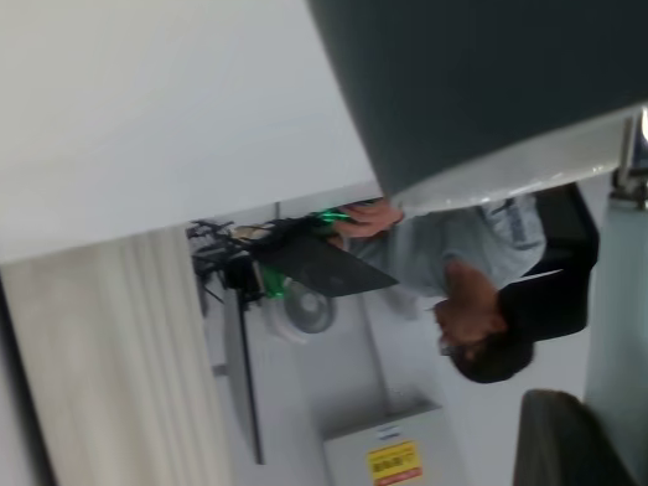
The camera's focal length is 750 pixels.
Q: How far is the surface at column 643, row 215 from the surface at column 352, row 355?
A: 3.08 m.
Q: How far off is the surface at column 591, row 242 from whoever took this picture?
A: 2.19 m.
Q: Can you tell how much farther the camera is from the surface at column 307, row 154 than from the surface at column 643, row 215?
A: 0.41 m.
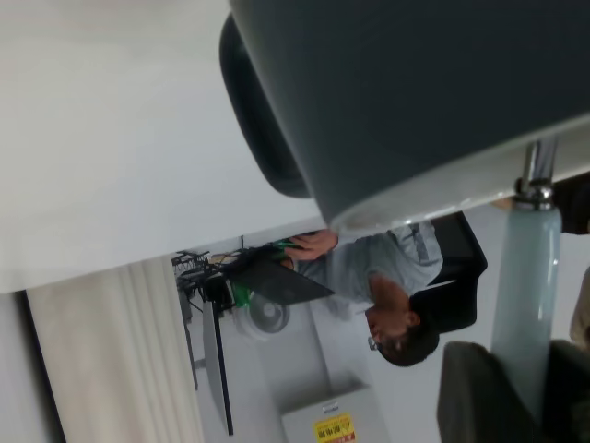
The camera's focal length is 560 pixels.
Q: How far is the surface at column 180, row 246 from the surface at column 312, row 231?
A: 0.93 m.
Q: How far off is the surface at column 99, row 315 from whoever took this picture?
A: 0.71 m.
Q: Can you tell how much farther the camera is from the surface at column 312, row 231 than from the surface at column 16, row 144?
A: 1.32 m.
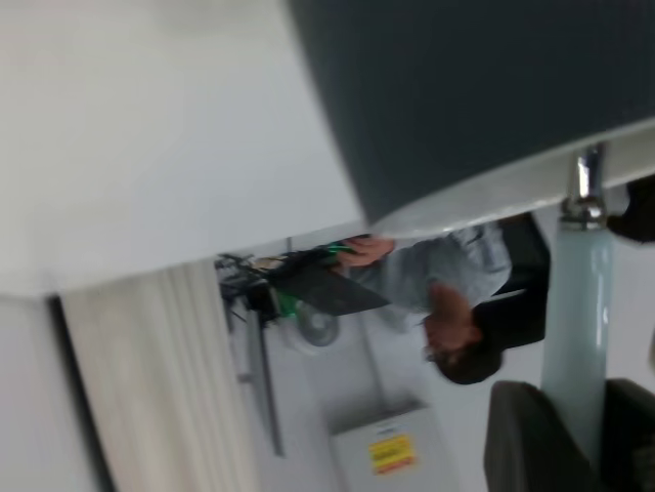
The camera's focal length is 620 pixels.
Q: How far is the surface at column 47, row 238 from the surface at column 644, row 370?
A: 3.17 m.
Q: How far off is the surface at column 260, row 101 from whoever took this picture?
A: 0.28 m.
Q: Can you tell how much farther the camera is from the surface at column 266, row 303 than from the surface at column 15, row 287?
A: 1.61 m.
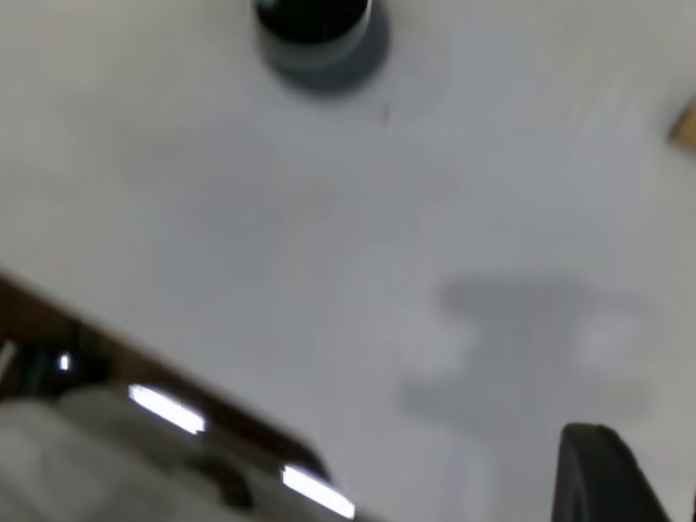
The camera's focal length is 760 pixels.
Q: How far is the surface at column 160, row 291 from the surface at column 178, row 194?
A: 0.07 m.
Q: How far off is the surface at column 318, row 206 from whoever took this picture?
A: 0.55 m.
